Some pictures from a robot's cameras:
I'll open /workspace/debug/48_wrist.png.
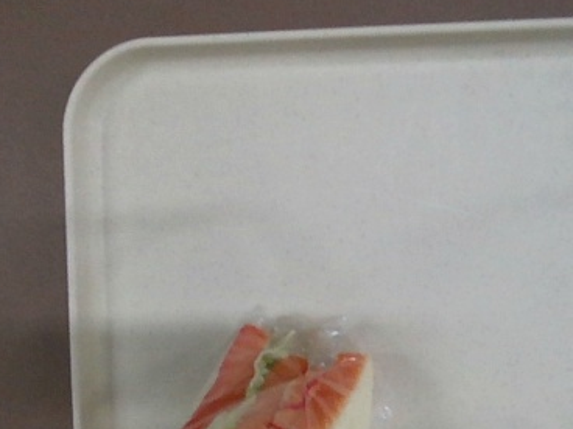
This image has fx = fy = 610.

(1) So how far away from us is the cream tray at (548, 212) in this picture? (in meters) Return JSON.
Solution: {"value_m": 0.219}
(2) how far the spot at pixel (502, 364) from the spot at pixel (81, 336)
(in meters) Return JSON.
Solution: {"value_m": 0.161}
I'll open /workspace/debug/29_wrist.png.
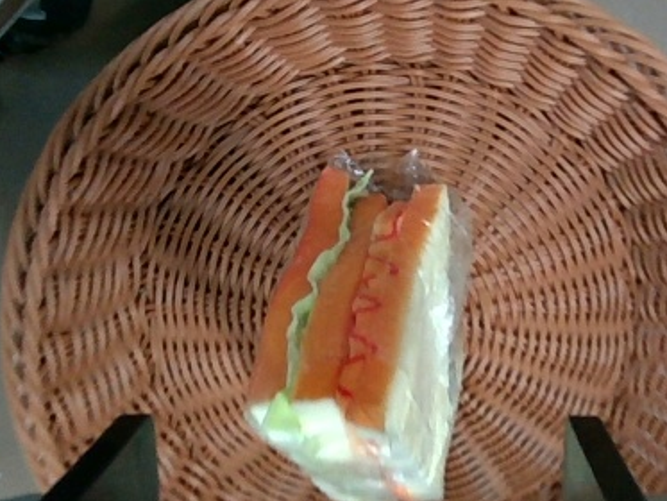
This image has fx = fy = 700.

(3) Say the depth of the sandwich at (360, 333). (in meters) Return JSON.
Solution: {"value_m": 0.205}
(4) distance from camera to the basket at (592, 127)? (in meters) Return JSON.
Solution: {"value_m": 0.270}
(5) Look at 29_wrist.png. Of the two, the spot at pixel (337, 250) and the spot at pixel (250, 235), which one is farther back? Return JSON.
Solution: {"value": "spot at pixel (250, 235)"}
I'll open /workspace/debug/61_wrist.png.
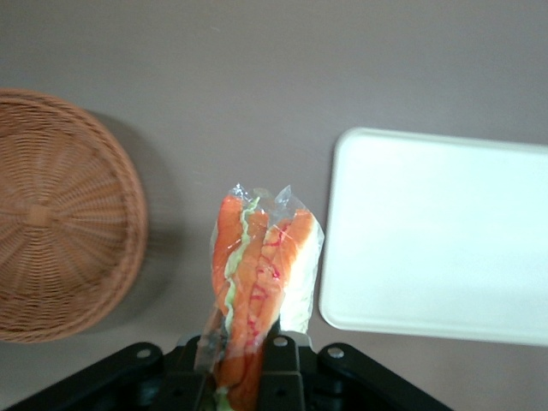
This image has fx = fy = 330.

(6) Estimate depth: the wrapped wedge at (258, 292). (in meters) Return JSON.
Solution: {"value_m": 0.135}
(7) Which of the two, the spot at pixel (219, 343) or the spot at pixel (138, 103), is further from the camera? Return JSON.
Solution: {"value": "spot at pixel (138, 103)"}
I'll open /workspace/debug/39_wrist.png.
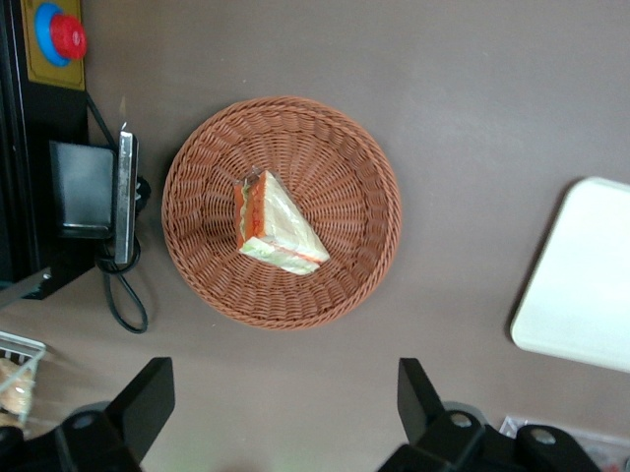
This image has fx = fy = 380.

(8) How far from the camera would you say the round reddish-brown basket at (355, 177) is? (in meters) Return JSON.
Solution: {"value_m": 0.496}
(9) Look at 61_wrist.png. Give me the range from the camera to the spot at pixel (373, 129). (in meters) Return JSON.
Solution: {"value_m": 0.430}
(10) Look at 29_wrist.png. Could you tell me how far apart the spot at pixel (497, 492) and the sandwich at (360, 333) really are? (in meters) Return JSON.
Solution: {"value_m": 0.158}
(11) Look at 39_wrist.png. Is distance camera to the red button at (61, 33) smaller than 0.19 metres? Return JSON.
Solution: {"value": false}
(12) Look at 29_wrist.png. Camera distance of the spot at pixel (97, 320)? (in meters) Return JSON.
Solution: {"value_m": 0.298}
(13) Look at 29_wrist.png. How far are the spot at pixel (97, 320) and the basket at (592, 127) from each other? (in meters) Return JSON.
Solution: {"value_m": 0.217}
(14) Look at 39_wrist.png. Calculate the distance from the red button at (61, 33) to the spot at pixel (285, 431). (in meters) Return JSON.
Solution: {"value_m": 0.610}
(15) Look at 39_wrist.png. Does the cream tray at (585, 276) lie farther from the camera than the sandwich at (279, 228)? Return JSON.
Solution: {"value": true}
